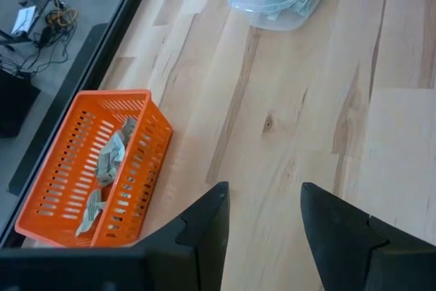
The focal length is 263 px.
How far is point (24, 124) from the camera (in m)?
2.053
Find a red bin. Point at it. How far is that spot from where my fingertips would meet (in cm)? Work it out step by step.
Where the fingertips would meet: at (266, 193), depth ≈ 11.0 cm
Red bin: at (95, 178), depth ≈ 30.1 cm
Forward = object depth − fingertip depth = 30.1 − 11.0 = 19.1 cm
Right of the fingertips ≈ -18.1 cm
Down from the fingertips ≈ 1.6 cm
Straight-line distance = √(forward² + right² + down²) = √(19.1² + (-18.1)² + 1.6²) = 26.4 cm
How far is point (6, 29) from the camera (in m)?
2.501
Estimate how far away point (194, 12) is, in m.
0.354
